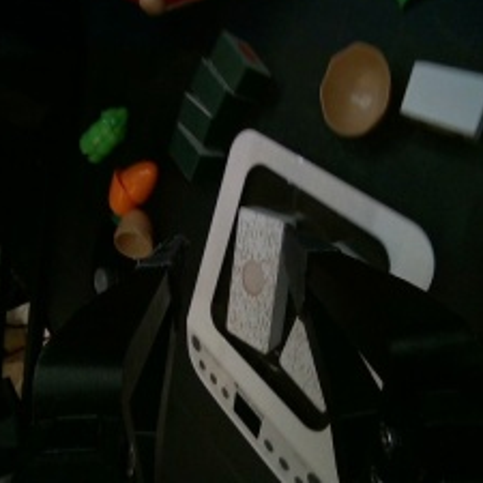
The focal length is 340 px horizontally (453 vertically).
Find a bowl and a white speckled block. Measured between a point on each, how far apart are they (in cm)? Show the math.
Bowl: at (355, 91), depth ≈ 22.7 cm
White speckled block: at (258, 303), depth ≈ 23.4 cm
Gap across the image ≈ 12.7 cm
Depth gap = 23.4 − 22.7 = 0.7 cm
Distance = √(gap across the image² + depth gap²) = √(12.7² + 0.7²) = 12.7 cm
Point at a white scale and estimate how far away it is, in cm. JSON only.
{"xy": [297, 454], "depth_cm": 24.6}
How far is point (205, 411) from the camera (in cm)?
34.7
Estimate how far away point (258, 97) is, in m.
0.287
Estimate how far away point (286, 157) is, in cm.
24.1
